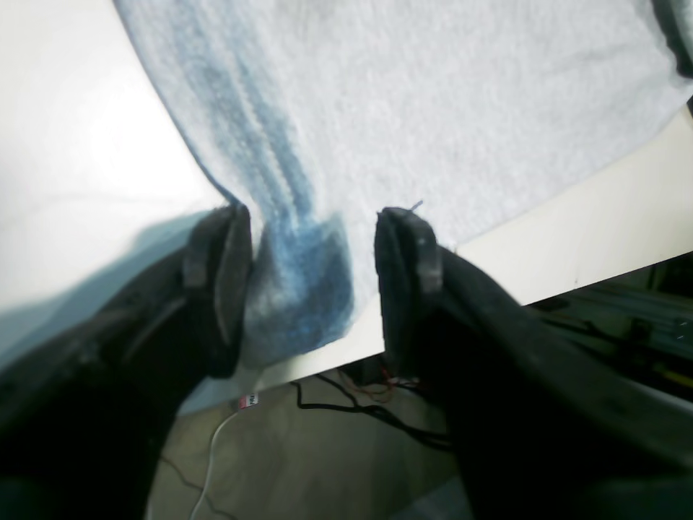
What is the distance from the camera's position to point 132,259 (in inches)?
4.12

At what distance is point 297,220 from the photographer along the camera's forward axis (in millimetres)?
121

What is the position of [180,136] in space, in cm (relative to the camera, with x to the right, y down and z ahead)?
(-4.6, -3.5, 10.6)

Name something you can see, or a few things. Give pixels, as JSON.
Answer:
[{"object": "white wire", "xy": [211, 455]}]

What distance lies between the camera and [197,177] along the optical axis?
110mm

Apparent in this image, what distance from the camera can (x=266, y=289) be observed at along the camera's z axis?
0.397 feet

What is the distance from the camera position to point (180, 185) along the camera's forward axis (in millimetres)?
108

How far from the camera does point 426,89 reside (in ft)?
0.47

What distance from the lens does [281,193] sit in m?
0.12

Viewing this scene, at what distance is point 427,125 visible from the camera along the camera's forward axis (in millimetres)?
147
